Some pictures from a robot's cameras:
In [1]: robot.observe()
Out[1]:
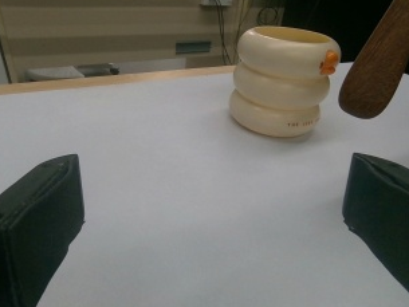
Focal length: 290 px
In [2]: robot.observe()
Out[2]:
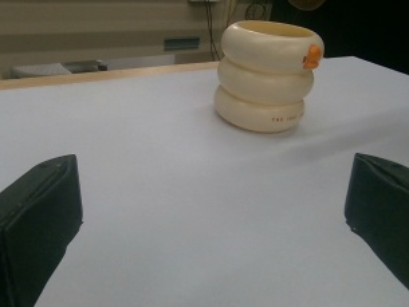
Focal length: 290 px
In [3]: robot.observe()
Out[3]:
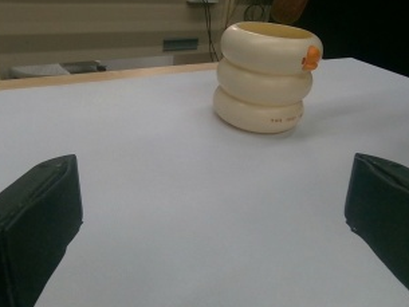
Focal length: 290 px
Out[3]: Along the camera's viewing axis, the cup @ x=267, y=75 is 27.9 cm out.
